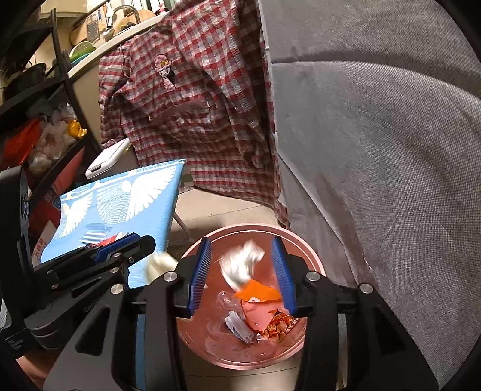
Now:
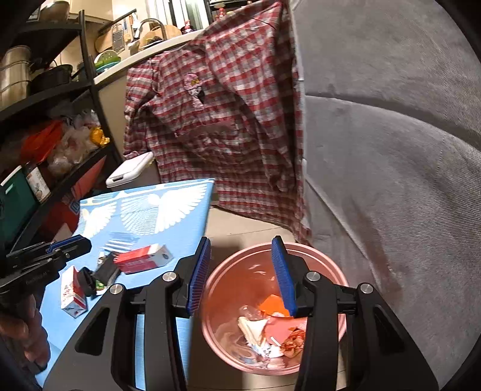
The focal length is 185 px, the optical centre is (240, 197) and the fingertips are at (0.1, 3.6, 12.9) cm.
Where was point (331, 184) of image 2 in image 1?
[301, 158]
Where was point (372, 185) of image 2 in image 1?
[341, 157]
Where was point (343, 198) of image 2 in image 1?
[314, 173]
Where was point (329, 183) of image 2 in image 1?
[299, 157]
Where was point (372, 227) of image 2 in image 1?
[345, 209]
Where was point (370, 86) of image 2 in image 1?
[330, 38]
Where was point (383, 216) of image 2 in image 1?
[355, 195]
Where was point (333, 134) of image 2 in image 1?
[299, 101]
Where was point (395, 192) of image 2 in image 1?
[368, 166]
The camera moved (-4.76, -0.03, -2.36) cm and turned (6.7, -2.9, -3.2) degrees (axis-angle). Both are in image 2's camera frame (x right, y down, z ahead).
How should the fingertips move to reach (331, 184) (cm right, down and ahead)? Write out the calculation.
In image 1: (301, 158)
Lens distortion: too large to triangulate
Estimated depth: about 29.1 cm
Right of the camera: about 15.7 cm
Down from the camera: about -2.2 cm
From the fingertips = (right, down, depth) - fingertips = (15.7, -2.2, 29.1) - (0.1, 3.6, 12.9) = (15.6, -5.8, 16.2) cm
Between the fingers? no
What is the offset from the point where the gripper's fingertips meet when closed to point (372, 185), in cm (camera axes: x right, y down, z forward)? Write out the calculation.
In image 1: (341, 157)
Lens distortion: too large to triangulate
Estimated depth: about 17.1 cm
Right of the camera: about 15.0 cm
Down from the camera: about -1.4 cm
From the fingertips = (right, down, depth) - fingertips = (15.0, -1.4, 17.1) - (0.1, 3.6, 12.9) = (14.9, -5.0, 4.2) cm
Between the fingers? no
